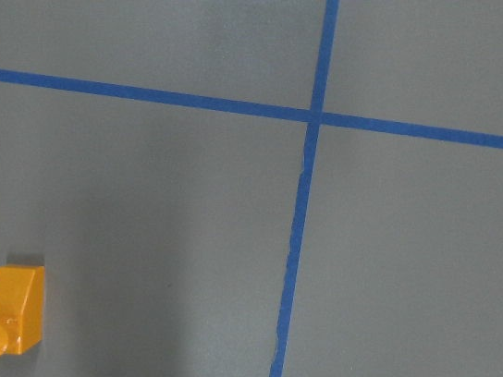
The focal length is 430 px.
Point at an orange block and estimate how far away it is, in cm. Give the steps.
Position in the image: (9, 330)
Opposite edges: (6, 353), (11, 265)
Apparent span = √((11 - 6)² + (353 - 265)²) = 88 px
Actual span ≈ 6.8 cm
Depth = focal length · actual span / apparent span = 430 · 6.8 / 88 = 33.2 cm
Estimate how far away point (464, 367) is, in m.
0.354
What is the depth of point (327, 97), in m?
0.349
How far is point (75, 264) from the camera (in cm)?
35.9
